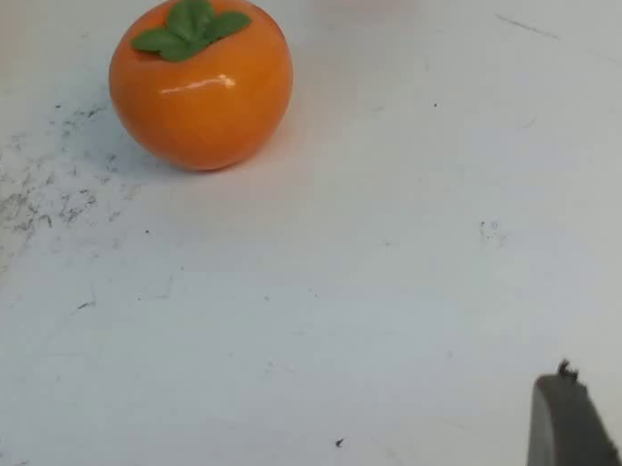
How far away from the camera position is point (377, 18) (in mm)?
459

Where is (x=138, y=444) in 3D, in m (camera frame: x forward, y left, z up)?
(0.279, 0.058, -0.072)

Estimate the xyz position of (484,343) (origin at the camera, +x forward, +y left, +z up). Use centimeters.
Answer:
(28.2, -6.0, -3.8)

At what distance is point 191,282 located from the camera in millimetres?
332

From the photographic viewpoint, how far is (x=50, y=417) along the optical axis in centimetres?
29.5

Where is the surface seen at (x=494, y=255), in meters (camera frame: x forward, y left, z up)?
(0.311, -0.071, -0.009)

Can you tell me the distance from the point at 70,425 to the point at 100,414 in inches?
0.42

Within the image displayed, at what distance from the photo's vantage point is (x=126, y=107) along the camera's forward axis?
357mm

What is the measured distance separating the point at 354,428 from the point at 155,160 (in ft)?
0.619

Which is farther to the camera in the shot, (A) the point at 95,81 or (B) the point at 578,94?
(A) the point at 95,81

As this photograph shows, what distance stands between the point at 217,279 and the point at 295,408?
0.075m

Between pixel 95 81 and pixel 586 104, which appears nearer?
pixel 586 104

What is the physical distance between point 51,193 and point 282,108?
120mm

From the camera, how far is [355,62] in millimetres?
431

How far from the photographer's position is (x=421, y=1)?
464mm

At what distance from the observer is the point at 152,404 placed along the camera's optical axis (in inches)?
11.44

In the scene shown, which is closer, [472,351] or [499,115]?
[472,351]

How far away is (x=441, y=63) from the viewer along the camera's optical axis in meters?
0.414

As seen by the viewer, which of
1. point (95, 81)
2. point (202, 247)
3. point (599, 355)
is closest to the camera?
point (599, 355)

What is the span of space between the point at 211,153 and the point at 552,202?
146 mm

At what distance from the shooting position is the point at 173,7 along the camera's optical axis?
0.376 meters

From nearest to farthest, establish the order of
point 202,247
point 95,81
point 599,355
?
point 599,355 → point 202,247 → point 95,81

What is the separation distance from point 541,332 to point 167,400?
13.3 cm
